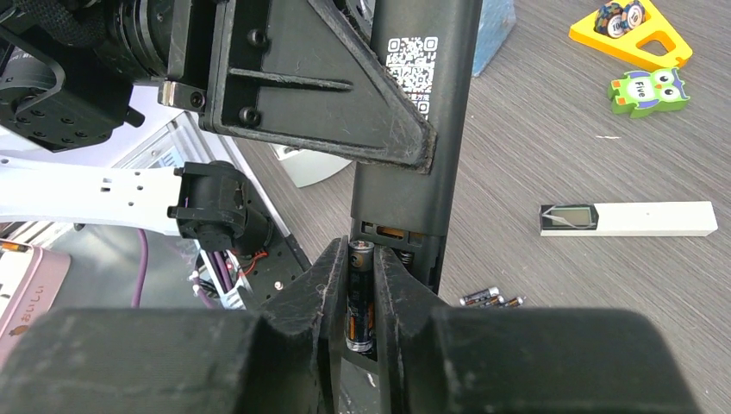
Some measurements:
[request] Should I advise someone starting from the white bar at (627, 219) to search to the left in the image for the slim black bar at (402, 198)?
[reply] Yes.
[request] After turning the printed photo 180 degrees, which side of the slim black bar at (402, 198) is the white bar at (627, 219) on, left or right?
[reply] Left.
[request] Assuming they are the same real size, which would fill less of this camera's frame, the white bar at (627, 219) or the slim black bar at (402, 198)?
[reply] The white bar.
